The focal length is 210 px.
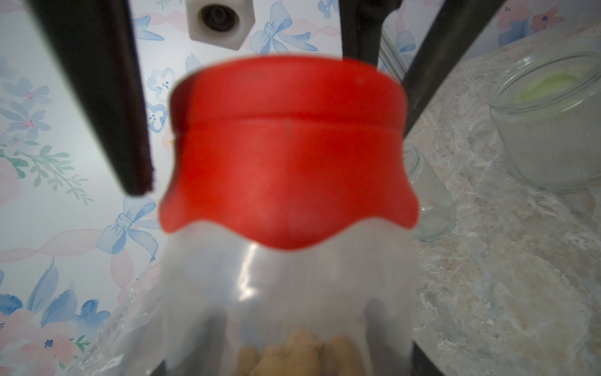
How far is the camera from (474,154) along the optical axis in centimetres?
34.3

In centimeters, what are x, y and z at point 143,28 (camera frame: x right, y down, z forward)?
(-33.0, -33.1, 45.5)

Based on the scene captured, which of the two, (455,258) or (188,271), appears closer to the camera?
(188,271)

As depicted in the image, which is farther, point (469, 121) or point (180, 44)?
point (180, 44)

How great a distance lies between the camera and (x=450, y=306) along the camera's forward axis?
253 millimetres

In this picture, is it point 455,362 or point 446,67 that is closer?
point 446,67

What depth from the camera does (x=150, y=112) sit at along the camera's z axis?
472 millimetres

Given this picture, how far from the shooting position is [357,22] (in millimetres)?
82

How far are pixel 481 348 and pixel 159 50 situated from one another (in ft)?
2.33

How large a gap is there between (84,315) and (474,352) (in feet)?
2.27

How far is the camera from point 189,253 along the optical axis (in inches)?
2.45

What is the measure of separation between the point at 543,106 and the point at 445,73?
0.708 feet

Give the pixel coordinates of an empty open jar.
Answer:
[549, 130]

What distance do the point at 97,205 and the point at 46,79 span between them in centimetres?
24.4

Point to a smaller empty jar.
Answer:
(429, 201)

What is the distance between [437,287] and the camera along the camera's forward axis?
0.902 feet

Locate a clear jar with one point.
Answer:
[286,286]

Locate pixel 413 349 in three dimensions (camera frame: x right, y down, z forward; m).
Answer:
(0.035, 0.044, 0.063)

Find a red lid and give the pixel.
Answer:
(286, 146)

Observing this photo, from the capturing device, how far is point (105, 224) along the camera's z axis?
1.502 feet

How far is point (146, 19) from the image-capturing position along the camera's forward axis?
0.46 m
